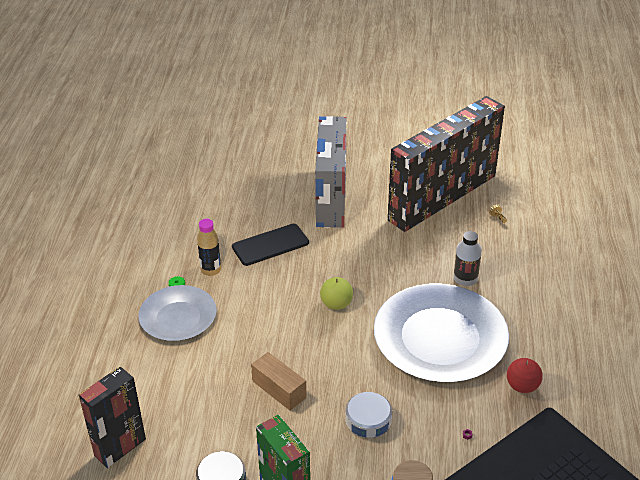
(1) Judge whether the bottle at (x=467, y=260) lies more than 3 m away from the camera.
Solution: No
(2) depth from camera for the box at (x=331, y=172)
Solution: The depth is 2.15 m.
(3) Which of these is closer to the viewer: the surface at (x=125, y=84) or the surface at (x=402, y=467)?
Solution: The surface at (x=402, y=467) is closer.
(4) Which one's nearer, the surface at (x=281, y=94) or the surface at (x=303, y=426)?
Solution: Closer: the surface at (x=303, y=426)
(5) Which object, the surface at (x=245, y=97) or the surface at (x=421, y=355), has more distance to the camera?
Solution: It would be the surface at (x=245, y=97).
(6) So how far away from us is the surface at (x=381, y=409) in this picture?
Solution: Depth: 1.82 m.
